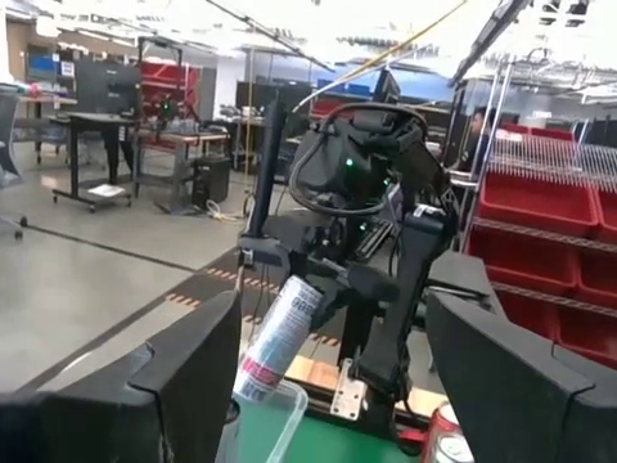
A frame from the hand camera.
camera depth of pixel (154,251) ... 3.732 metres
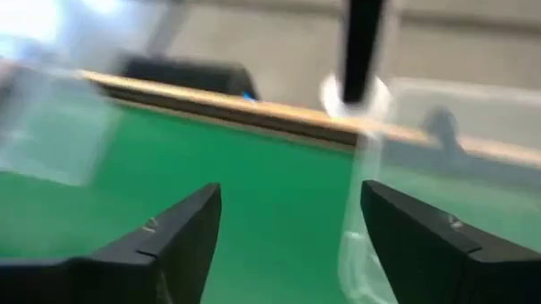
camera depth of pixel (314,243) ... 0.354 metres
